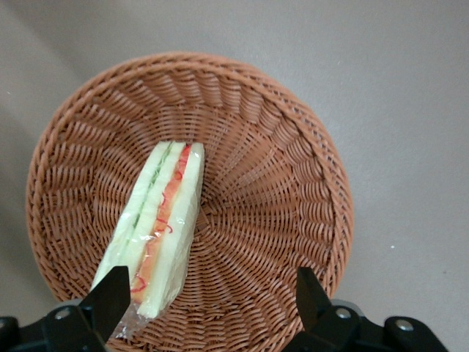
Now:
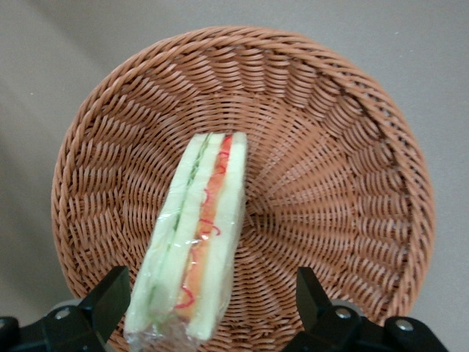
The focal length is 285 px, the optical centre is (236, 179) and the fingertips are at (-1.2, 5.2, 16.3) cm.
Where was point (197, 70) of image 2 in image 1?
[162, 87]
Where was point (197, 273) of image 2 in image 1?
[149, 264]
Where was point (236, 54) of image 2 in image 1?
[195, 76]
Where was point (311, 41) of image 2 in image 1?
[259, 71]
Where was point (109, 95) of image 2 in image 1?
[82, 105]
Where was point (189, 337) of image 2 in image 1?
[139, 316]
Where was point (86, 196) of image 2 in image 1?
[58, 191]
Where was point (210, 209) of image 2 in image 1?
[166, 210]
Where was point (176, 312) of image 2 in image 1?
[130, 295]
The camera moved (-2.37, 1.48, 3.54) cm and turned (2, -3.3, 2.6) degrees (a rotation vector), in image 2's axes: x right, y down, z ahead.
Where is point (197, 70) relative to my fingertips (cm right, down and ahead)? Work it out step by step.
In image 1: (162, 87)
Lens distortion: small
With the camera's turn undone = (162, 87) rotated by (-2, 3.3, -2.6) degrees = (176, 102)
Shift in y = 102 - 70 = 32 px
Pixels from centre = 102 - 179 = -77 px
Depth = (focal length · move down - pixels from centre · move ahead) / shift = (285 · 1.48 - (-77) · 3.54) / 32 = (421.8 - (-272.58)) / 32 = 694.38 / 32 = 21.7 cm
Right of the camera = (x - centre x) · depth / focal length = (197 - 236) · 21.7 / 285 = -3.0 cm
Down from the camera = (y - centre y) · depth / focal length = (70 - 179) · 21.7 / 285 = -8.3 cm
From the fingertips = (right, down, depth) - fingertips = (-3.0, -8.3, 21.7) - (-1.2, 5.2, 16.3) = (-1.8, -13.5, 5.4) cm
Between the fingers? no
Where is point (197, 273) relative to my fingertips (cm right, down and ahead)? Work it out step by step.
In image 1: (149, 264)
Lens distortion: small
With the camera's turn undone = (149, 264) rotated by (-2, 3.3, -2.6) degrees = (170, 277)
Shift in x = 170 - 197 = -27 px
Pixels from centre = 170 - 236 = -66 px
Depth = (focal length · move right - pixels from centre · move ahead) / shift = (285 · (-2.37) - (-66) · 3.54) / (-27) = (-675.45 - (-233.64)) / (-27) = -441.81 / (-27) = 16.4 cm
Right of the camera = (x - centre x) · depth / focal length = (197 - 236) · 16.4 / 285 = -2.2 cm
Down from the camera = (y - centre y) · depth / focal length = (273 - 179) · 16.4 / 285 = 5.4 cm
From the fingertips = (right, down, depth) - fingertips = (-2.2, 5.4, 16.4) - (-1.2, 5.2, 16.3) = (-1.0, 0.2, 0.1) cm
Between the fingers? yes
